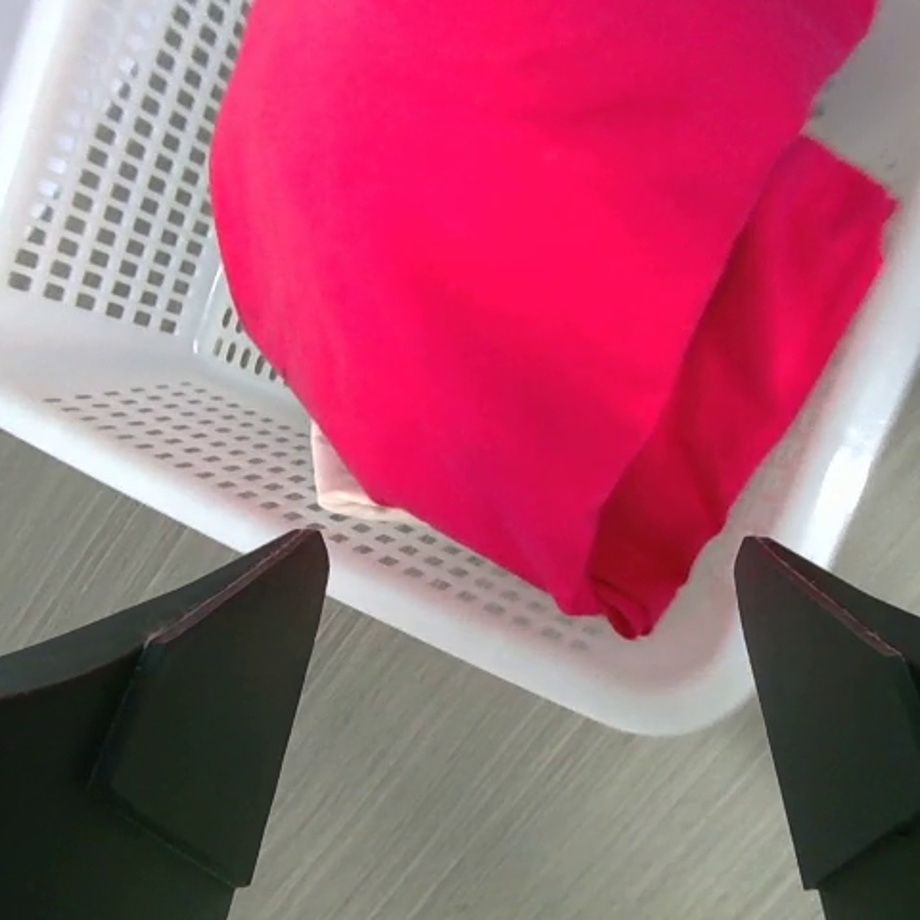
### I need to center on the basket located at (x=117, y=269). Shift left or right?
Left.

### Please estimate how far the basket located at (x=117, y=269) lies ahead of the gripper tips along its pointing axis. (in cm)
Roughly 20.4 cm.

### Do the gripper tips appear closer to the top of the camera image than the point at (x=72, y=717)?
Yes.

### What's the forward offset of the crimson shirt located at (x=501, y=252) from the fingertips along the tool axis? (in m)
Roughly 0.096 m.

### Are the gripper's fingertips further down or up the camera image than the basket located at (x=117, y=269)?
Down.

